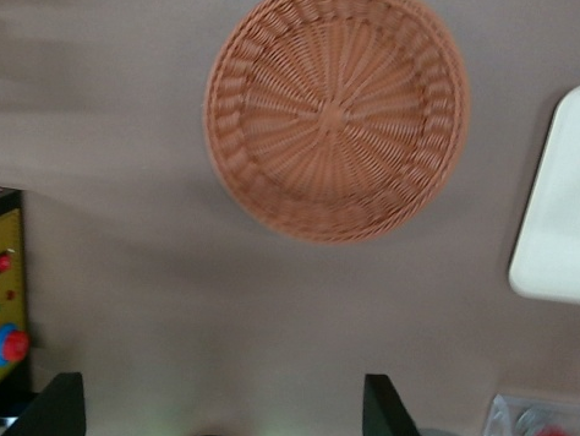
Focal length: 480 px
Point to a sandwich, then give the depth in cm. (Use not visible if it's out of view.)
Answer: not visible
How far from the spot at (184, 210) is the basket at (337, 107) (cm)? Just the number. (Use not visible if it's out of view.)
Answer: 23.9
